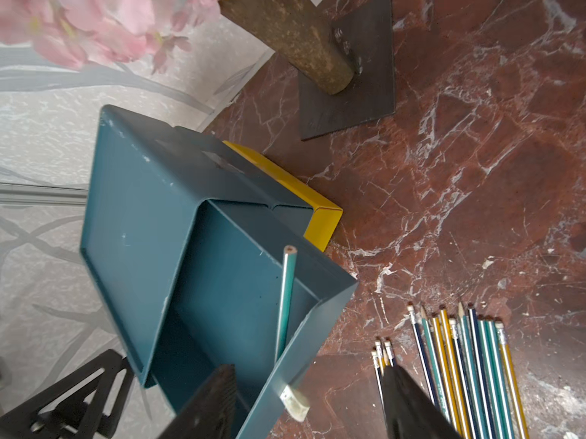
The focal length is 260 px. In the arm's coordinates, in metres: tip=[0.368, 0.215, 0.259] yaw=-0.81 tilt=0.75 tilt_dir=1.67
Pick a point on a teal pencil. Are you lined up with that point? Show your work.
Teal pencil: pixel (285, 302)
Going straight down, the gripper lands at: (438, 269)
Gap right in the image ≈ -0.040 m
Gap up in the image ≈ 0.010 m (as if seen from straight overhead; perspective puts the point's pixel below the landing spot)
Image right, in the arm's axes = (cos(yaw), sin(yaw)) = (cos(-0.81), sin(-0.81)) = (0.689, -0.724)
Image up, in the arm's axes = (-sin(yaw), cos(yaw)) = (0.724, 0.689)
Move = gap right * image right + gap up * image up = -0.040 * (0.689, -0.724) + 0.010 * (0.724, 0.689) = (-0.020, 0.036) m
New position = tip + move = (0.368, 0.215) + (-0.020, 0.036) = (0.348, 0.251) m
Distance to move = sqrt((-0.020)^2 + 0.036^2) = 0.041 m
Lined up (within 0.02 m)? 0.041 >= 0.02, so no
